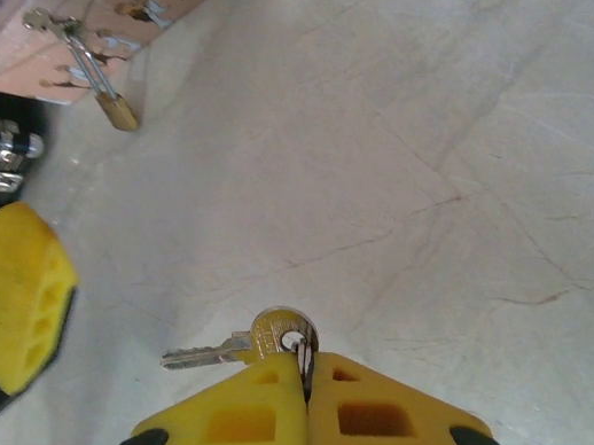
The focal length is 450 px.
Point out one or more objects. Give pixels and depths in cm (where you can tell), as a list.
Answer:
- thin grey metal key [204, 357]
- tiny brass padlock [117, 111]: 32.3 cm

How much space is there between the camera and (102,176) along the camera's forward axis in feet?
1.21

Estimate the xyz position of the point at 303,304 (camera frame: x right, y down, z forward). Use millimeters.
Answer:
(3, 45, 248)

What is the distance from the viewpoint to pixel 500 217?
0.19m

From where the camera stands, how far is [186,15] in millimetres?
307

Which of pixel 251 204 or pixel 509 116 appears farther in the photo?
pixel 251 204

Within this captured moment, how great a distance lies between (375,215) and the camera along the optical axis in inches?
8.71

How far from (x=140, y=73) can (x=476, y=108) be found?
0.833 ft

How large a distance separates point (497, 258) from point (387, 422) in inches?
5.34

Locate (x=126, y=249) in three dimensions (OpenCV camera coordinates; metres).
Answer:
(-0.131, 0.021, 0.348)

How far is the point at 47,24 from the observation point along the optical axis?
28.4cm

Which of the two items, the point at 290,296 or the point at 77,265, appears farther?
the point at 77,265

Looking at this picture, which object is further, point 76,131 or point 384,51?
point 76,131

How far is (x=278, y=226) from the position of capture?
10.18 inches

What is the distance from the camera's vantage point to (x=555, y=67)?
0.17 meters

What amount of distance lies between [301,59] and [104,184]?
207 millimetres

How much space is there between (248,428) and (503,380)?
0.492 feet

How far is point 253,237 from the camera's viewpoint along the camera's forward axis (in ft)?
0.88
